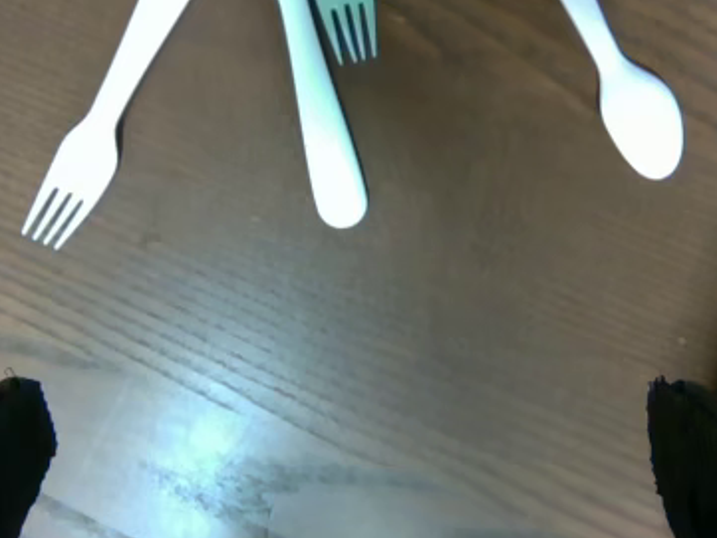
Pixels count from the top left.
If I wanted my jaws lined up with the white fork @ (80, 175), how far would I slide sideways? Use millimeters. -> 115 mm to the left.
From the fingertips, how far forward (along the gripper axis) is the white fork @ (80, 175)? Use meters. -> Approx. 0.186 m.
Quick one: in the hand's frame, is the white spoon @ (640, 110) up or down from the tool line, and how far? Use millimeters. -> 23 mm down.
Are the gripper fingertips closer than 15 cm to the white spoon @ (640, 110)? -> Nope.
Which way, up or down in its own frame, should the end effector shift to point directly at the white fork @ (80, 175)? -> Down.
